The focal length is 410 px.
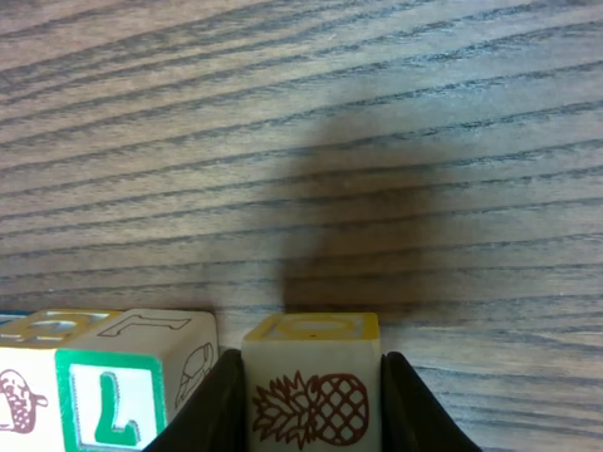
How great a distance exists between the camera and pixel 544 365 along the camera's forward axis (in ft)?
0.35

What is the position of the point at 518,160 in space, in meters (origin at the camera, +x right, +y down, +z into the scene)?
(0.057, -0.017, 0.103)

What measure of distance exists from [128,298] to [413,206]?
94 mm

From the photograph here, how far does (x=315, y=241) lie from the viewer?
11.8 centimetres

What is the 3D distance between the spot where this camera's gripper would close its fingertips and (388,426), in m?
0.02

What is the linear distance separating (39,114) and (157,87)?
4.1 centimetres

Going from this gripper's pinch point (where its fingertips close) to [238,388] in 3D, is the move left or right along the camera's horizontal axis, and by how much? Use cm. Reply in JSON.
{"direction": "left", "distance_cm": 1.8}

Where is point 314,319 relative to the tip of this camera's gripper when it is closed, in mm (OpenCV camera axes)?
(-2, -10, 12)

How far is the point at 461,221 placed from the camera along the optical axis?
4.26 inches

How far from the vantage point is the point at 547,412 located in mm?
109

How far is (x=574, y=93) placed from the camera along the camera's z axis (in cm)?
9.8

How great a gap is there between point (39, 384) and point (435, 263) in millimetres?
108

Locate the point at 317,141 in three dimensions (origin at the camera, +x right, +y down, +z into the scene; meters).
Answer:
(0.005, -0.024, 0.114)

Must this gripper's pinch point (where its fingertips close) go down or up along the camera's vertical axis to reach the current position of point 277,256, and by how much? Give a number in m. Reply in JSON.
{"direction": "up", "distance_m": 0.025}

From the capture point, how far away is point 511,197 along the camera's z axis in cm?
10.4

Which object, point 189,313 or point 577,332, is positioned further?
point 189,313

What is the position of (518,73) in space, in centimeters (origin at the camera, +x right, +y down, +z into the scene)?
(5.6, -3.9, 10.0)

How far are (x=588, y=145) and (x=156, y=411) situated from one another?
0.416 feet

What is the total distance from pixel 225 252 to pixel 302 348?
5.0cm

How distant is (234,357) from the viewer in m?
0.09

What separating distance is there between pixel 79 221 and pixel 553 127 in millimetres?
141

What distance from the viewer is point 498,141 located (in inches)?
4.07

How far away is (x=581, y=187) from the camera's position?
0.10m

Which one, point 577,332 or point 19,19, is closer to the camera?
point 577,332
